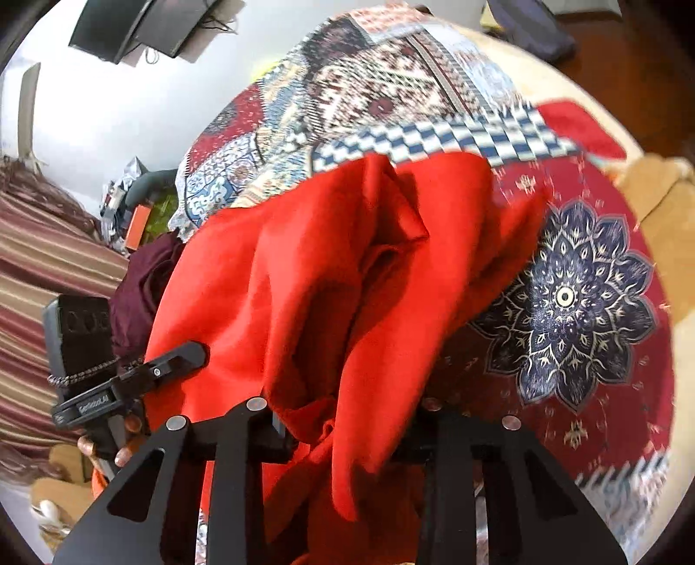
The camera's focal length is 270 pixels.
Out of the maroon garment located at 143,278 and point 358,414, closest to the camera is point 358,414.
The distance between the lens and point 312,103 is 33 cm.
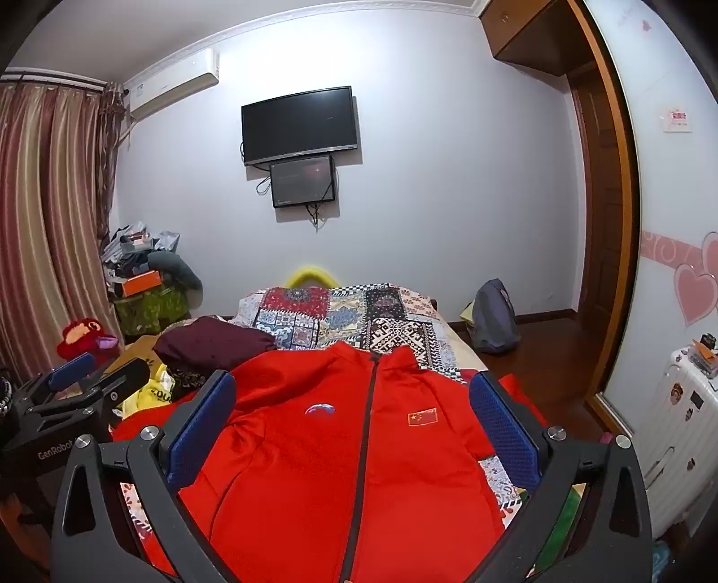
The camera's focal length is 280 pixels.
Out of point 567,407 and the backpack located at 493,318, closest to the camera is point 567,407.
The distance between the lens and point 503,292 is 163 cm.
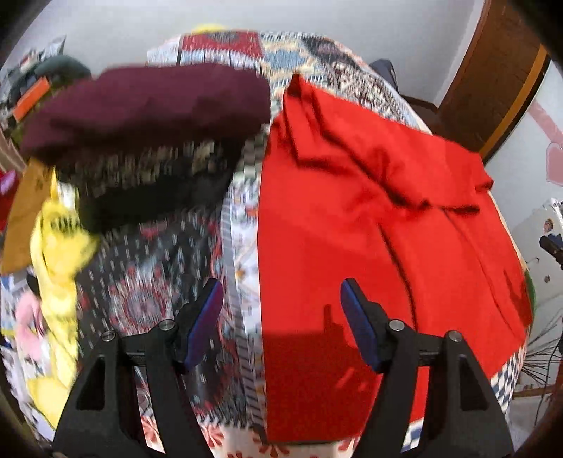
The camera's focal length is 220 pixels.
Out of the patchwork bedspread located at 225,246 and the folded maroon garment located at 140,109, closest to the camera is the folded maroon garment.
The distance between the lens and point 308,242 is 21 cm.
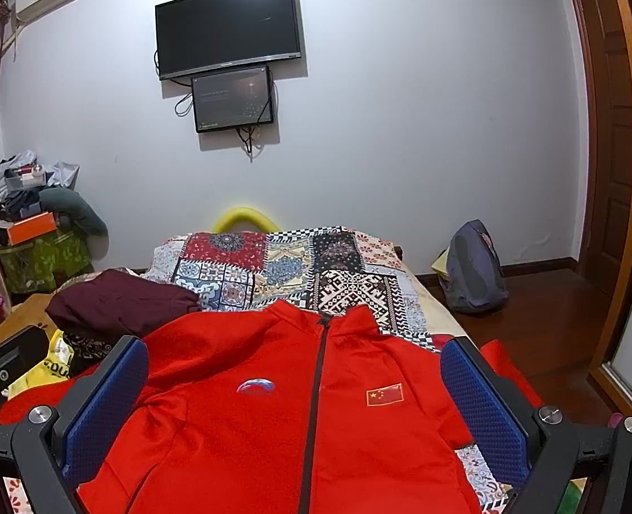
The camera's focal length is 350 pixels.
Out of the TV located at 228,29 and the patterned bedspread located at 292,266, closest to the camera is the patterned bedspread.
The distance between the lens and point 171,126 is 163 cm.
